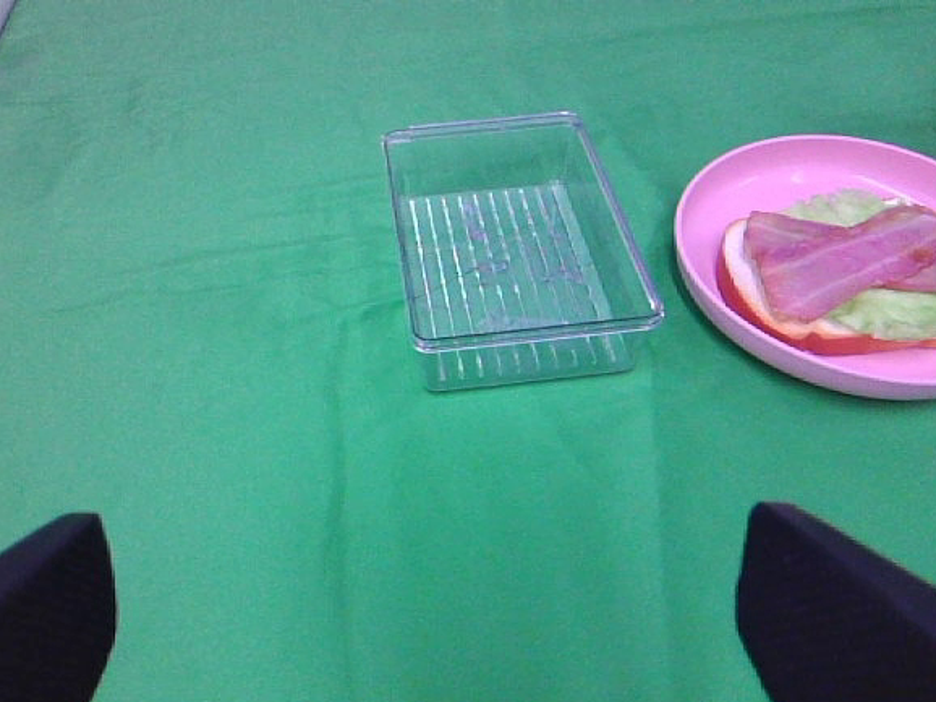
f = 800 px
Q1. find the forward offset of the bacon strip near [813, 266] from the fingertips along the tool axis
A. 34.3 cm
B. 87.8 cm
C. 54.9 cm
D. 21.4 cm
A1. A

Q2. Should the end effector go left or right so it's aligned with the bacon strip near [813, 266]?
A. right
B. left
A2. A

